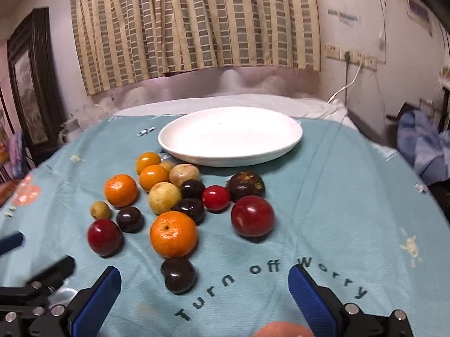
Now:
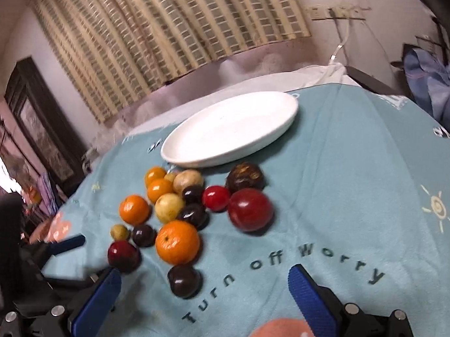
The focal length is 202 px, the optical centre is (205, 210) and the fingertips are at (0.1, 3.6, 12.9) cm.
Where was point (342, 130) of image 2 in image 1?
[339, 166]
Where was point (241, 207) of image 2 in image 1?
[250, 212]
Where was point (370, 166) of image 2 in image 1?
[360, 202]
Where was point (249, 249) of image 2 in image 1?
[248, 254]
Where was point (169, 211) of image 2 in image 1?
[166, 200]
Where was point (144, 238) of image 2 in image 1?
[131, 222]
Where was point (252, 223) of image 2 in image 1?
[256, 229]
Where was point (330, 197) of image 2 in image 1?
[324, 221]
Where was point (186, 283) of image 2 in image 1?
[183, 278]
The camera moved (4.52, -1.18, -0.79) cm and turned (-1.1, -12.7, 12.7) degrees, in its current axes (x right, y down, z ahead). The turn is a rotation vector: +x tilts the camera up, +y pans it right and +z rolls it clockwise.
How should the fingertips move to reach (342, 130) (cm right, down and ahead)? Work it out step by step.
In image 1: (339, 166)
Lens distortion: significant, but it mostly cancels in the depth
With the camera's turn undone = (339, 166) rotated by (1.1, 12.7, -12.7) degrees = (399, 113)
Shift in x = 399 - 342 = 57 px
Pixels from centre = 399 - 205 = 194 px
Depth = (focal length * move right - pixels from centre * move ahead) / shift = (202 * 4.52 - 194 * (-0.79)) / 57 = (913.04 - (-153.26)) / 57 = 1066.3 / 57 = 18.7 cm
Right of the camera ≈ 16.5 cm
Down from the camera ≈ -9.5 cm
Offset = (right, down, depth) - fingertips = (16.5, -9.5, 18.7) - (0.1, 3.6, 12.9) = (16.4, -13.1, 5.8) cm
Would the fingertips close on that exact spot? no
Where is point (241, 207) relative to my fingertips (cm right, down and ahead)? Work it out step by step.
In image 1: (250, 212)
Lens distortion: small
With the camera's turn undone = (250, 212) rotated by (1.1, 12.7, -12.7) degrees = (299, 192)
Shift in x = 299 - 241 = 58 px
Pixels from centre = 299 - 205 = 94 px
Depth = (focal length * move right - pixels from centre * move ahead) / shift = (202 * 4.52 - 94 * (-0.79)) / 58 = (913.04 - (-74.26)) / 58 = 987.3 / 58 = 17.0 cm
Right of the camera = (x - centre x) * depth / focal length = (241 - 205) * 17.0 / 202 = 3.0 cm
Down from the camera = (y - centre y) * depth / focal length = (207 - 210) * 17.0 / 202 = -0.3 cm
Offset = (right, down, depth) - fingertips = (3.0, -0.3, 17.0) - (0.1, 3.6, 12.9) = (2.9, -3.9, 4.1) cm
Would the fingertips close on that exact spot? no
